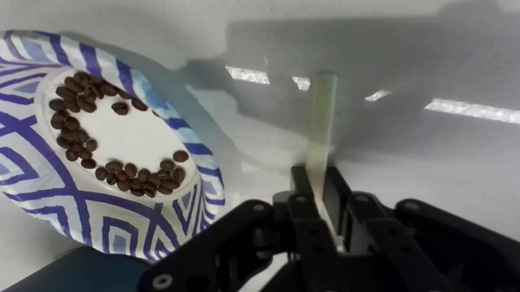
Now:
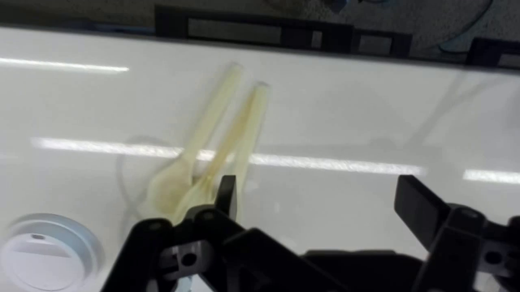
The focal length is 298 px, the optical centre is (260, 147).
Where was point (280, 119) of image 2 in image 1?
out of view
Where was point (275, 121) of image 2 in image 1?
out of view
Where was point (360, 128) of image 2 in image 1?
out of view
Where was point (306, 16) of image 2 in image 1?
out of view
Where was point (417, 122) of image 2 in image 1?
out of view
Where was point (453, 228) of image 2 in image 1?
on the gripper
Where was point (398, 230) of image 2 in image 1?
out of view
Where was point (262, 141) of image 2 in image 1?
out of view
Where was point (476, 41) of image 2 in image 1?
out of view
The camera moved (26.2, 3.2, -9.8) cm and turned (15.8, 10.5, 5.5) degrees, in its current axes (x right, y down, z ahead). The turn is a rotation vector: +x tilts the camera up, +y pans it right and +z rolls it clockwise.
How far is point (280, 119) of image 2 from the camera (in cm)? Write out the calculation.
Same point in image 1: out of view, so can't triangulate
Depth by eye: about 24.8 cm
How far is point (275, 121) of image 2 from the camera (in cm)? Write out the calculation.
Same point in image 1: out of view, so can't triangulate
Depth by eye: about 24.9 cm
